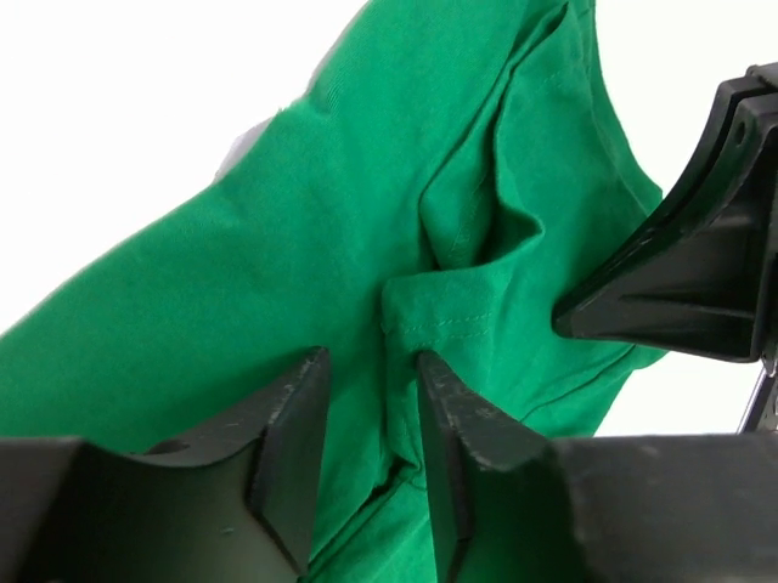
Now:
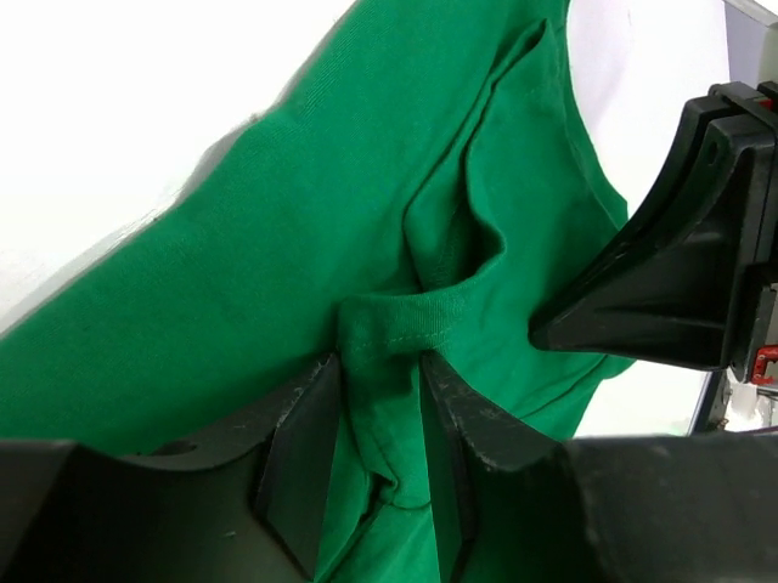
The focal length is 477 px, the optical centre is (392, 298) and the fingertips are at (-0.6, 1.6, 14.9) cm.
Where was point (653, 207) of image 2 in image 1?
[681, 191]
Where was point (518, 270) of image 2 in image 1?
[542, 256]
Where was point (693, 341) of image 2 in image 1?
[722, 332]
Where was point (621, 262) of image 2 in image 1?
[646, 248]
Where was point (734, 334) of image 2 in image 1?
[765, 325]
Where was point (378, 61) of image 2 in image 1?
[395, 50]
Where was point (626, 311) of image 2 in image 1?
[651, 299]
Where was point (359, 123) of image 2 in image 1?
[380, 111]
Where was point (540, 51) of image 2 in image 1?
[560, 35]
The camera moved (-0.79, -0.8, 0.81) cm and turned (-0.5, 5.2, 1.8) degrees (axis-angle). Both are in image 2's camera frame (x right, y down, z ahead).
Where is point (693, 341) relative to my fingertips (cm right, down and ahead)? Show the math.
In image 1: (722, 332)
Lens distortion: small
Without the rotation = (722, 332) rotated by (0.5, -5.2, -1.8) degrees = (662, 317)
Disparity in x = 662 − 693 = -31 px
Pixels from centre = 662 − 392 = 270 px
Depth = (focal length × move right − pixels from centre × move ahead) ÷ disparity = (477 × (-0.79) − 270 × 0.81) ÷ (-31) = (-376.83 − 218.7) ÷ (-31) = -595.53 ÷ (-31) = 19.2 cm
Right of the camera ≈ 12.3 cm
Down from the camera ≈ 1.8 cm
From the fingertips = (right, down, depth) − fingertips = (12.3, 1.8, 19.2) − (-0.6, 1.6, 14.9) = (12.9, 0.2, 4.3) cm
Between the fingers? no
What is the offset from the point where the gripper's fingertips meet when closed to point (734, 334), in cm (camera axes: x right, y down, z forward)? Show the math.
In image 1: (765, 325)
Lens distortion: small
Without the rotation = (765, 325) rotated by (0.5, -5.2, -1.8) degrees = (700, 309)
Disparity in x = 700 − 734 = -34 px
Pixels from centre = 700 − 392 = 308 px
Depth = (focal length × move right − pixels from centre × move ahead) ÷ disparity = (477 × (-0.79) − 308 × 0.81) ÷ (-34) = (-376.83 − 249.48) ÷ (-34) = -626.31 ÷ (-34) = 18.4 cm
Right of the camera ≈ 13.4 cm
Down from the camera ≈ 1.4 cm
From the fingertips = (right, down, depth) − fingertips = (13.4, 1.4, 18.4) − (-0.6, 1.6, 14.9) = (14.0, -0.2, 3.5) cm
Between the fingers? no
